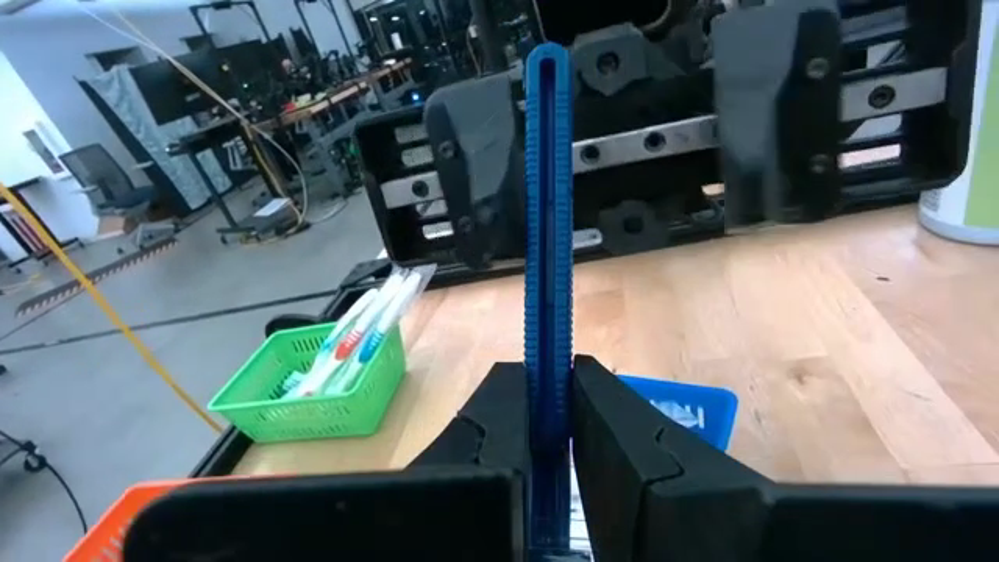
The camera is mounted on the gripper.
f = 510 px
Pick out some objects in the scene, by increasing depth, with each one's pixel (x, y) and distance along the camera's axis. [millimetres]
- blue plastic box: [714, 408]; 277 mm
- desk: [862, 348]; 349 mm
- green plastic basket: [248, 400]; 462 mm
- computer monitor: [169, 96]; 3932 mm
- desk: [223, 130]; 4196 mm
- computer monitor: [245, 61]; 4197 mm
- black office chair: [110, 191]; 4886 mm
- computer monitor: [305, 47]; 4949 mm

